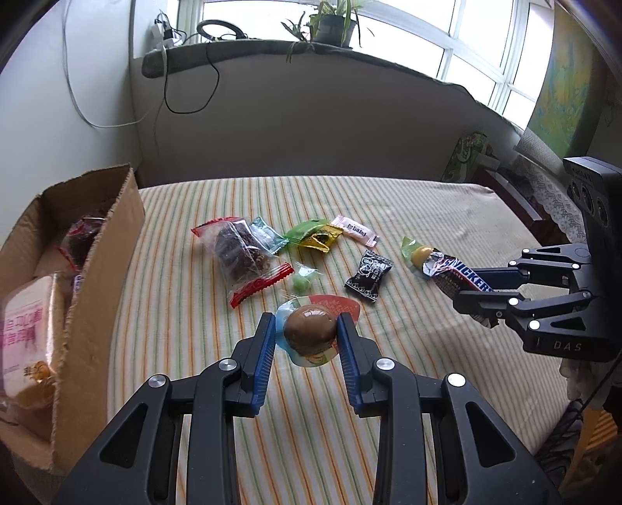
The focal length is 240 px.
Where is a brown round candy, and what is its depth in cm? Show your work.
Pixel: (310, 332)
Endpoints: (288, 344), (332, 316)
Apparent span = √((332 − 288)² + (344 − 316)²) = 52 px
Real span ≈ 2.6 cm
Distance = focal length × real span ÷ apparent span = 240 × 2.6 ÷ 52 = 12.0 cm
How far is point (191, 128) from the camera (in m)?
0.514
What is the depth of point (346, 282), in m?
0.192
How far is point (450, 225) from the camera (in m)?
0.279
